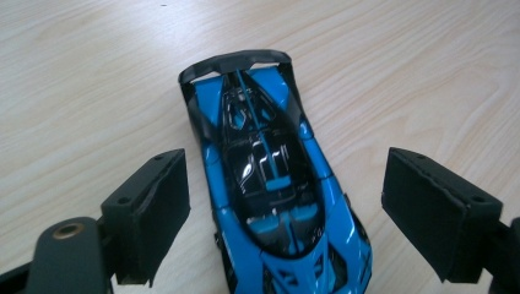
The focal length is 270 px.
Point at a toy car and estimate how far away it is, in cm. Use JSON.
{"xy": [291, 238], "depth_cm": 12.0}
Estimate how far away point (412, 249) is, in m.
0.144
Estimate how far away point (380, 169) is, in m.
0.166
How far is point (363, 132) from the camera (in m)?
0.179
